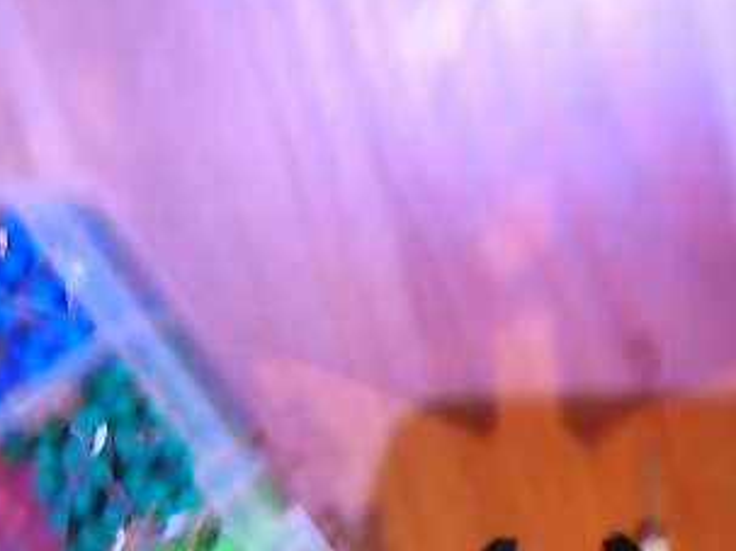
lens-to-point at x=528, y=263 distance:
15 cm
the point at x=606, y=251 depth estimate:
14 cm
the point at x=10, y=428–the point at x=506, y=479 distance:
7 cm
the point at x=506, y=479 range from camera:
15 cm
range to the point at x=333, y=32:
15 cm
